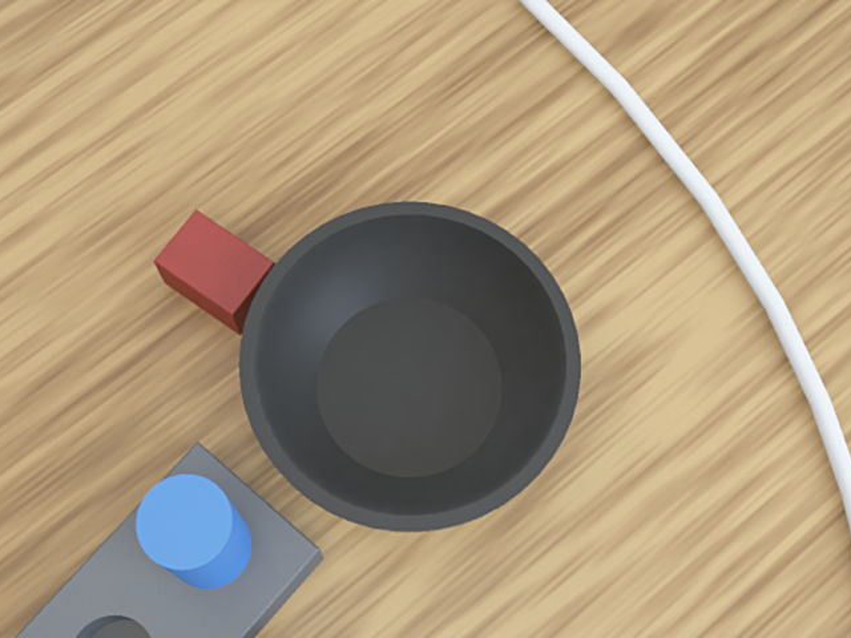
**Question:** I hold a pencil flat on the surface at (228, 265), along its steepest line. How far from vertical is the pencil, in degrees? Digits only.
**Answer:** 90

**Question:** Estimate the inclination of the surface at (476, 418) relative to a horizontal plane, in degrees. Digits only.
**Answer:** 0

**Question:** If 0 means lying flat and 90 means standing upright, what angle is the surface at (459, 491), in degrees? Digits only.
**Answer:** 51

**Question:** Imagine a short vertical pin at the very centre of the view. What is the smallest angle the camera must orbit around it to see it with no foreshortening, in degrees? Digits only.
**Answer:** 72

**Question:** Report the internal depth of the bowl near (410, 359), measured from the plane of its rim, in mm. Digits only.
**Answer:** 26

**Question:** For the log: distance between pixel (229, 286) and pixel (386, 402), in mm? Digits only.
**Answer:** 53

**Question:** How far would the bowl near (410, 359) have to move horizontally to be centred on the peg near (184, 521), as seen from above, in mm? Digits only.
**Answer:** 69

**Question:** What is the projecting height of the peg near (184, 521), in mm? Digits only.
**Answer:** 41

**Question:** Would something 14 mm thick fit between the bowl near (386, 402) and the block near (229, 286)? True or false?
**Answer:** False.

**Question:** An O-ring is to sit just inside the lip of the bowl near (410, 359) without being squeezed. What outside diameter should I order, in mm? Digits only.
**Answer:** 81

